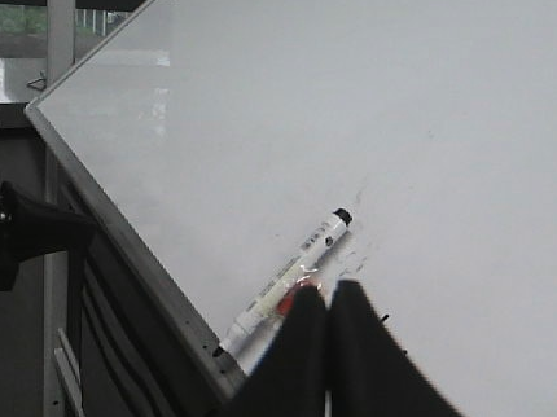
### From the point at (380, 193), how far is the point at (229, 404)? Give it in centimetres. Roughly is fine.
39 centimetres.

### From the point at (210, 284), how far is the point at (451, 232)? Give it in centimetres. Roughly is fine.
20 centimetres.

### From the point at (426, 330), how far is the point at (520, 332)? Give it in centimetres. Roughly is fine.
5 centimetres.

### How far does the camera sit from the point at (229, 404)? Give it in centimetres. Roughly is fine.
8 centimetres.

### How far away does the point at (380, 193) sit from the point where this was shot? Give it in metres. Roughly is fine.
0.46 metres.

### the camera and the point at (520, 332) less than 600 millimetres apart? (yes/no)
Yes.

